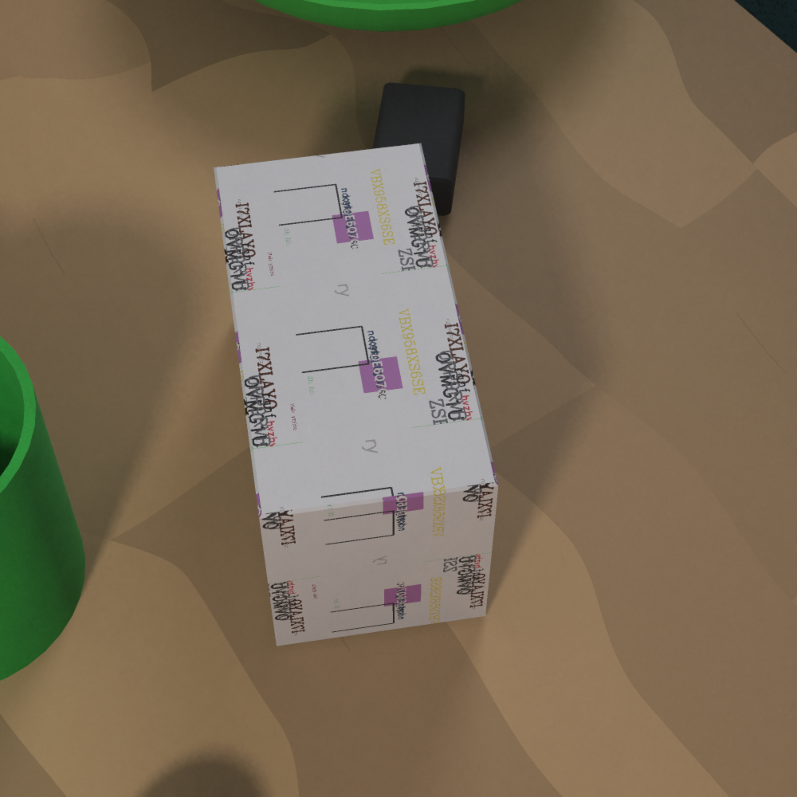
What's the z-distance of the box at (356,394) from the camera in cm? Reply in plain English. -> 44.9 cm from the camera.
From the camera's point of view, is the surface at (412,465) or the surface at (492,233) farther away? Reply in plain English. -> The surface at (492,233) is further.
If I'm looking through this camera, how far away is the surface at (484,461) in cm? Reply in plain English. -> Roughly 43.7 cm from the viewpoint.
Which has more distance from the camera: the surface at (44,429) or the surface at (280,93)? Reply in plain English. -> I think the surface at (280,93).
What distance separates the surface at (312,646) from the camera in cm? Reply in plain English. -> It's 49.2 cm away.
